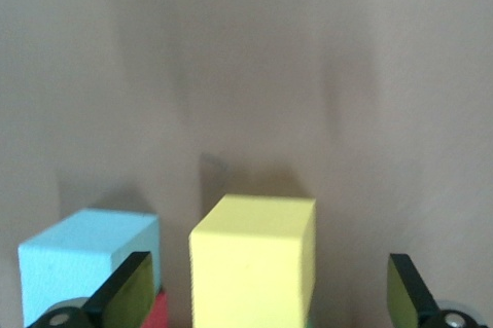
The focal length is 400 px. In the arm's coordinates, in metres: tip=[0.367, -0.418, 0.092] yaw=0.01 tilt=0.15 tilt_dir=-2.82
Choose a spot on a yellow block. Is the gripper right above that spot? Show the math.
Yellow block: at (252, 247)
Where the gripper would land: (284, 241)
Offset right in the picture: about -0.016 m
Offset up in the picture: about -0.002 m
Picture right, in the arm's axes = (cos(yaw), sin(yaw)) = (cos(0.01), sin(0.01)) = (1.000, 0.010)
Picture up, in the arm's axes = (-sin(yaw), cos(yaw)) = (-0.010, 1.000)
Move = offset right * picture right + offset up * picture up = -0.016 * (1.000, 0.010) + (-0.002) * (-0.010, 1.000) = (-0.016, -0.002) m
Goal = tip + move = (0.367, -0.418) + (-0.016, -0.002) = (0.351, -0.420) m
Distance to move = sqrt((-0.016)^2 + (-0.002)^2) = 0.016 m
Lined up (within 0.02 m)? 0.016 < 0.02, so yes
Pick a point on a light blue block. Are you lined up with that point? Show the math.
Light blue block: at (67, 260)
Where the gripper would land: (284, 241)
Offset right in the picture: about -0.129 m
Offset up in the picture: about -0.022 m
Picture right, in the arm's axes = (cos(yaw), sin(yaw)) = (cos(0.01), sin(0.01)) = (1.000, 0.010)
Picture up, in the arm's axes = (-sin(yaw), cos(yaw)) = (-0.010, 1.000)
Move = offset right * picture right + offset up * picture up = -0.129 * (1.000, 0.010) + (-0.022) * (-0.010, 1.000) = (-0.129, -0.023) m
Goal = tip + move = (0.367, -0.418) + (-0.129, -0.023) = (0.238, -0.441) m
Distance to move = sqrt((-0.129)^2 + (-0.023)^2) = 0.131 m
Lined up (within 0.02 m)? 0.131 >= 0.02, so no
